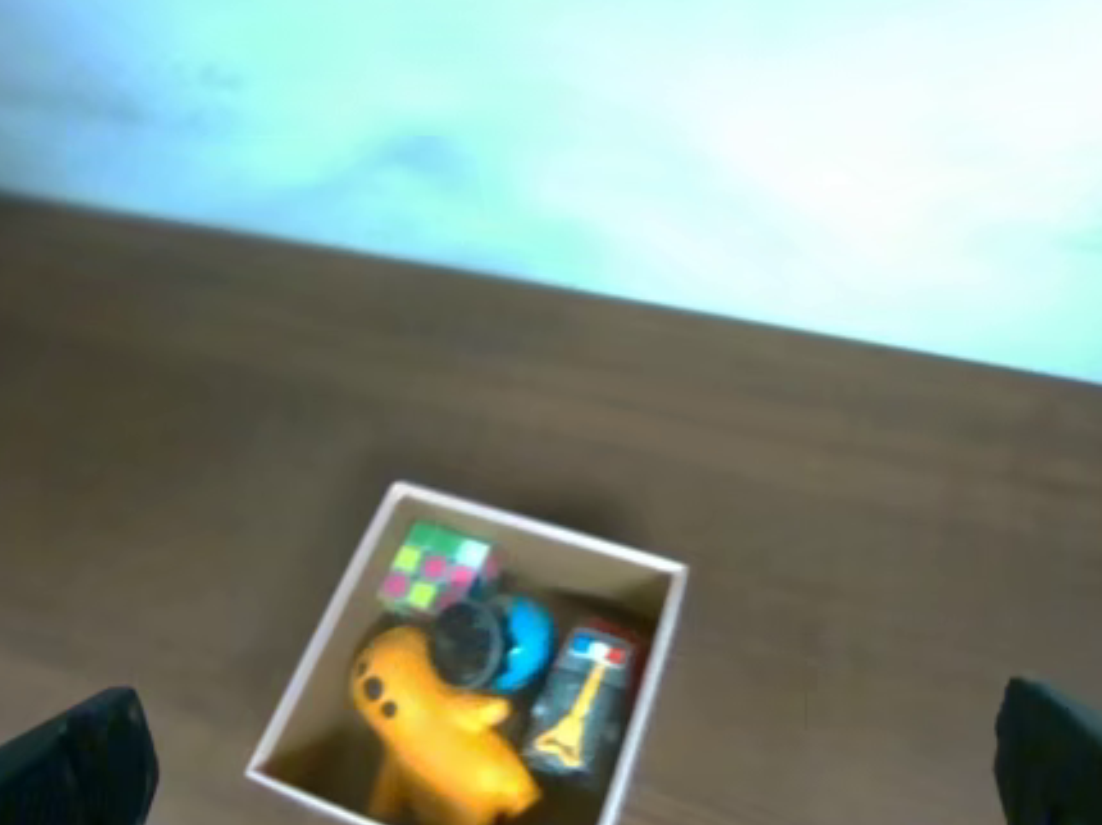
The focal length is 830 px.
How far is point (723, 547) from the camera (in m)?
0.59
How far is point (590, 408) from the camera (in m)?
0.67
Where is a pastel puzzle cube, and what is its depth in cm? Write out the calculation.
Location: (442, 572)
Edge pixels: (392, 560), (487, 591)
Size in pixels = √((487 − 392)² + (591 − 560)²) = 100 px
True size ≈ 6.5 cm
Distance = focal length × true size ÷ size in pixels = 830 × 6.5 ÷ 100 = 54.0 cm
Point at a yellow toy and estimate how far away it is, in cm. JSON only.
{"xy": [452, 775], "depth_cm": 46.0}
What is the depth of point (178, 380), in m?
0.71
